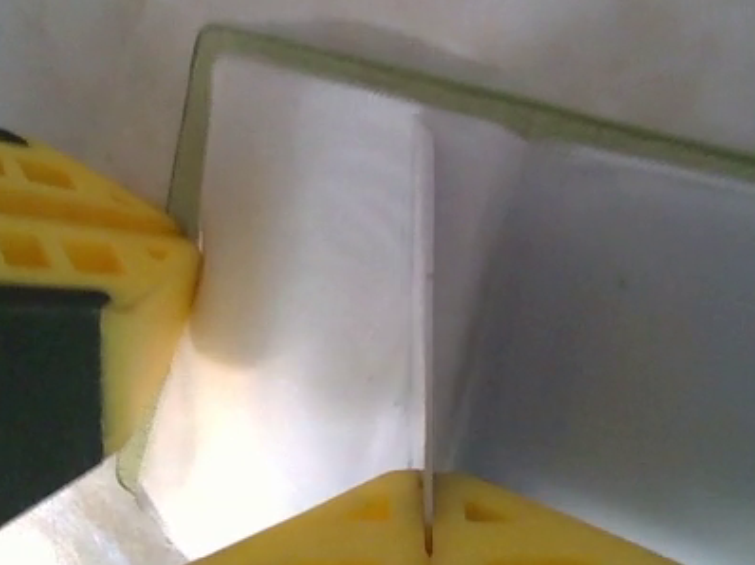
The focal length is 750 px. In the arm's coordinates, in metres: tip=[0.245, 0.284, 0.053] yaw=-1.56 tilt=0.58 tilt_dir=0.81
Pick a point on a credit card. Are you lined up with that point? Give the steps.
Credit card: at (425, 281)
Spot straight below the gripper: (524, 418)
Gap right in the image ≈ -0.017 m
Gap up in the image ≈ 0.024 m
Image right, in the arm's axes = (cos(yaw), sin(yaw)) = (cos(-1.56), sin(-1.56)) = (0.011, -1.000)
Image up, in the arm's axes = (-sin(yaw), cos(yaw)) = (1.000, 0.011)
Move = gap right × image right + gap up × image up = -0.017 × (0.011, -1.000) + 0.024 × (1.000, 0.011) = (0.024, 0.017) m
Target = tip + move = (0.245, 0.284) + (0.024, 0.017) = (0.269, 0.301) m
Distance to move = √(0.024² + 0.017²) = 0.029 m
Lined up (within 0.02 m)? 0.029 ≥ 0.02, so no
